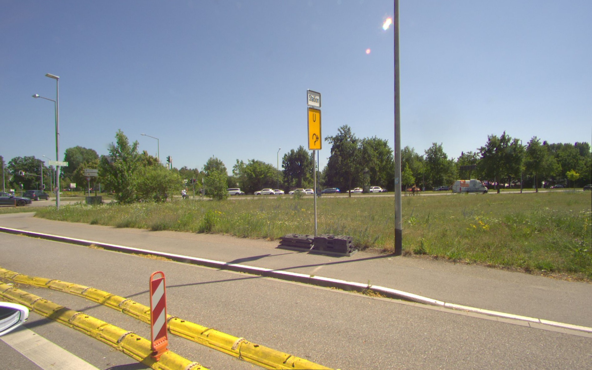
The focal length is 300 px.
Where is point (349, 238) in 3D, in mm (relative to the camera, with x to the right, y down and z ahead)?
(1173, 1013, 6688)

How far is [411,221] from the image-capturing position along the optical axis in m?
10.9

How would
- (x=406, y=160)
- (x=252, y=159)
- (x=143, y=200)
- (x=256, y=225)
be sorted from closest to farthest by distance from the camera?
(x=256, y=225), (x=143, y=200), (x=252, y=159), (x=406, y=160)

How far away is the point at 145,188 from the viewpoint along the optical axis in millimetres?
25955

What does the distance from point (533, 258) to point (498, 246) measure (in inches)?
48.6

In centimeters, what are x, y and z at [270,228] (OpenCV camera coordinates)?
(-75, 105, 865)

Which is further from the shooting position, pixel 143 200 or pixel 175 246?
pixel 143 200

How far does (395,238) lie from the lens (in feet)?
24.0

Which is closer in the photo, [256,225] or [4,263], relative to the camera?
[4,263]

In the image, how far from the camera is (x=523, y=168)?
54.1 meters

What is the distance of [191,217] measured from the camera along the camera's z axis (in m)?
11.1

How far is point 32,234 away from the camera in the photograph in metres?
11.0

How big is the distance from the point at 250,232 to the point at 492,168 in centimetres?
5764

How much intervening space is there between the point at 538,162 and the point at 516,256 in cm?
6486

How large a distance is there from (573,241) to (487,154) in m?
58.5

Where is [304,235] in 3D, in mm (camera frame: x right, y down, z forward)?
(204, 1042, 7265)

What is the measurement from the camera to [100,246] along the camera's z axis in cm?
847

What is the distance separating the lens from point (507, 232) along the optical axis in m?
8.46

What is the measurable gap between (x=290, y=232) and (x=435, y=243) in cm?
397

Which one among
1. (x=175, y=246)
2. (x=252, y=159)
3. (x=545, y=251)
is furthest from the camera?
(x=252, y=159)

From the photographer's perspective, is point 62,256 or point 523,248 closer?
point 523,248

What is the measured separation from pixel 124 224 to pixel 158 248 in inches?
208

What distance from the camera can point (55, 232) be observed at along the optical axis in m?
10.6
